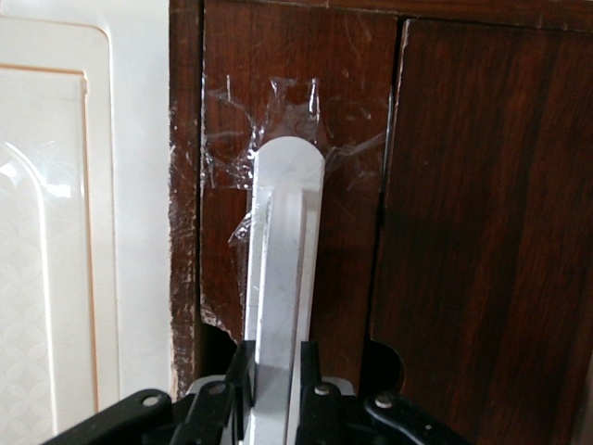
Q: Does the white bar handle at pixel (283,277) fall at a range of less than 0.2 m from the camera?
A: Yes.
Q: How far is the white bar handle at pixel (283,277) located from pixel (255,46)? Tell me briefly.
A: About 0.094 m, straight-line.
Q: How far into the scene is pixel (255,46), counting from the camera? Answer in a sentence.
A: I'd estimate 0.147 m.
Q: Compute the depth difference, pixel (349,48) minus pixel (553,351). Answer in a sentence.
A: Depth difference is -0.031 m.
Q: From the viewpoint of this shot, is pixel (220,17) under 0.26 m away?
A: Yes.
